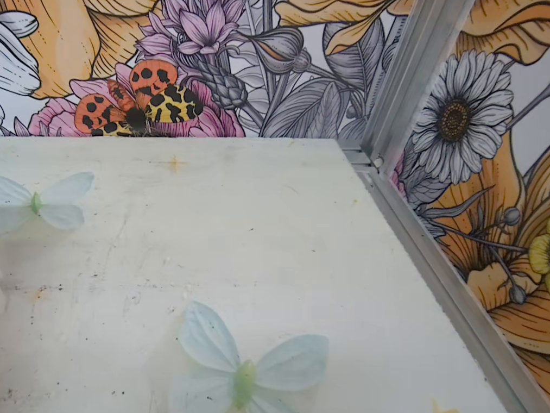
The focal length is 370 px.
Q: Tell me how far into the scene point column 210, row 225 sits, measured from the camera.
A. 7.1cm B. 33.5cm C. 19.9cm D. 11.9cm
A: B
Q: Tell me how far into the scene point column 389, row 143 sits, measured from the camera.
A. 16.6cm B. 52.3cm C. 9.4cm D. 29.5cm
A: B
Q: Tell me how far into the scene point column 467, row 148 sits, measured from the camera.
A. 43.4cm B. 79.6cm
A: A
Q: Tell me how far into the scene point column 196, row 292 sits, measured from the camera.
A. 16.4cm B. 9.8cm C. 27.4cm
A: C
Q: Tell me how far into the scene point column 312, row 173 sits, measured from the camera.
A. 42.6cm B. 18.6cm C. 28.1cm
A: A
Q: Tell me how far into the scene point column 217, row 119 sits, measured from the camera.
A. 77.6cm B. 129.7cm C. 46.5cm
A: C
